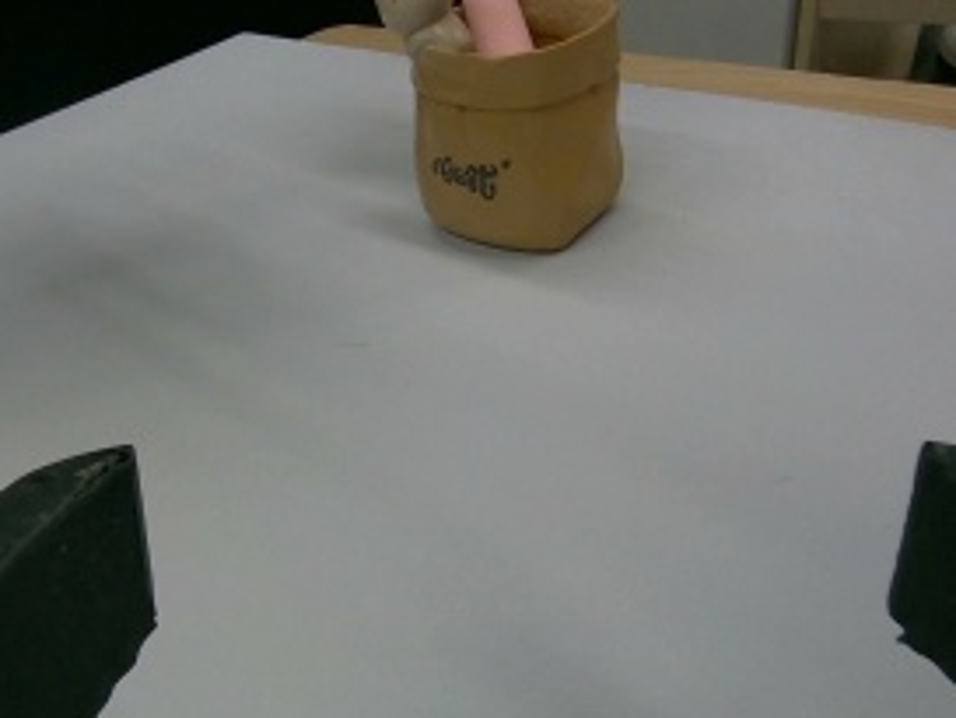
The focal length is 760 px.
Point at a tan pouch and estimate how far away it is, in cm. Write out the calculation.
Pixel: (516, 113)
Endpoints: (419, 129), (615, 123)
Apparent size = sqrt((615 - 419)**2 + (129 - 123)**2) = 196 px
Actual size ~ 7.4 cm
Depth = focal length * actual size / apparent size = 760 * 7.4 / 196 = 28.7 cm
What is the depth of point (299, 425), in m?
0.247
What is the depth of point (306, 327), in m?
0.290
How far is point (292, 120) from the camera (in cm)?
46.9
